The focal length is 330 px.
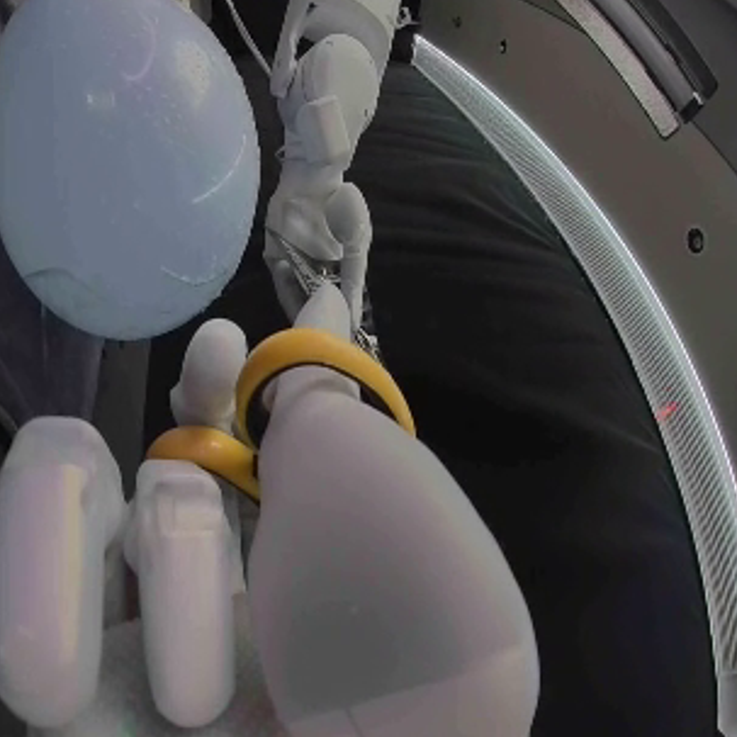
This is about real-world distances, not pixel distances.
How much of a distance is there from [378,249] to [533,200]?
1155 mm

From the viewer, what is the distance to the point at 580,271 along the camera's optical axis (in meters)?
1.49

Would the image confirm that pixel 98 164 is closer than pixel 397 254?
Yes

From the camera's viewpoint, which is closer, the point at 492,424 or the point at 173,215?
the point at 173,215

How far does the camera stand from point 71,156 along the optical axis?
9.5cm

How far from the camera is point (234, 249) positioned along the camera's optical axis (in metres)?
0.18

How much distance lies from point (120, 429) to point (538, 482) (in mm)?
984

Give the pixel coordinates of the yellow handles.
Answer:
(256, 370)

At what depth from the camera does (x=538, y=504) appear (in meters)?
0.84

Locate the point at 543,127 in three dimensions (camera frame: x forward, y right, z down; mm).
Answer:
(1555, 984, -1060)

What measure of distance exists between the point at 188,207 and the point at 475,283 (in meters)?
1.16

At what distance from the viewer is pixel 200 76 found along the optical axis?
4.90 inches

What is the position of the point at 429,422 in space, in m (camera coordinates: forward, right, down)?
(0.856, 0.160, 0.109)

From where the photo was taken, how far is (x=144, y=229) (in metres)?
0.13

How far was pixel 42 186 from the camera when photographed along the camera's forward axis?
3.64 inches

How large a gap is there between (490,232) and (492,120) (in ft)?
3.19

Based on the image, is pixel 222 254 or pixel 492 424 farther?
pixel 492 424

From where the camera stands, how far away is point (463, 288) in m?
1.15
